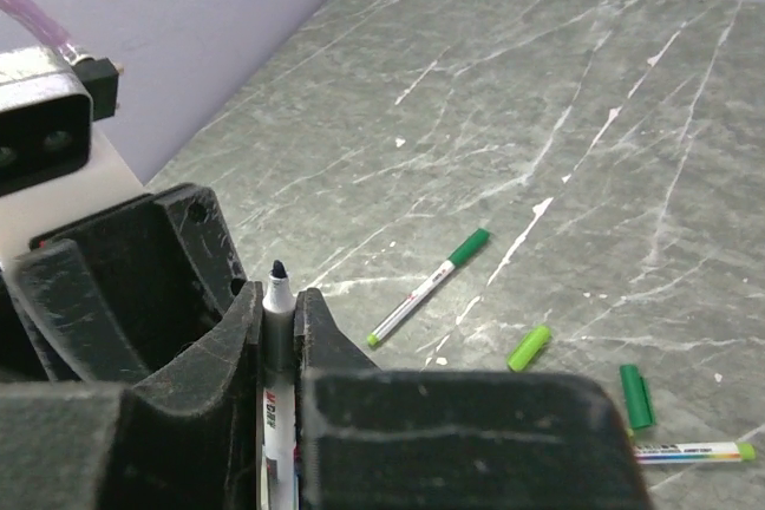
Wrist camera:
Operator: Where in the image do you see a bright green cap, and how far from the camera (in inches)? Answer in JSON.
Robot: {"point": [528, 348], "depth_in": 15}
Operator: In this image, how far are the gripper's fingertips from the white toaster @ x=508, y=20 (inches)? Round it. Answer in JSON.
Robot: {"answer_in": null}
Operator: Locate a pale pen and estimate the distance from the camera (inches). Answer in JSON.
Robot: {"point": [276, 311], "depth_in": 5}
